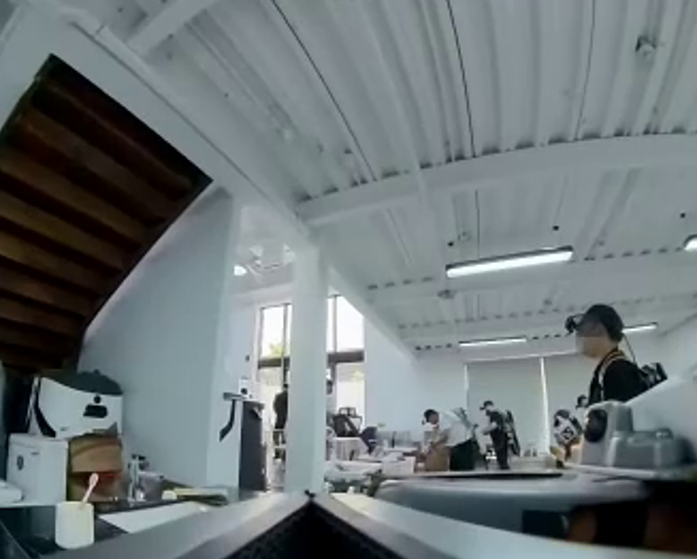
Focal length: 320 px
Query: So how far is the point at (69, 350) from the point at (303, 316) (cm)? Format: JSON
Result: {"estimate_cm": 223}
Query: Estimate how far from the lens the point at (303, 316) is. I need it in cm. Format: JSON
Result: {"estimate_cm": 263}
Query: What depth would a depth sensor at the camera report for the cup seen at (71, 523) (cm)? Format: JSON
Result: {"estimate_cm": 41}
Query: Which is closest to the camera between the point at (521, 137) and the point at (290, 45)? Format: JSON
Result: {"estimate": "point at (290, 45)"}
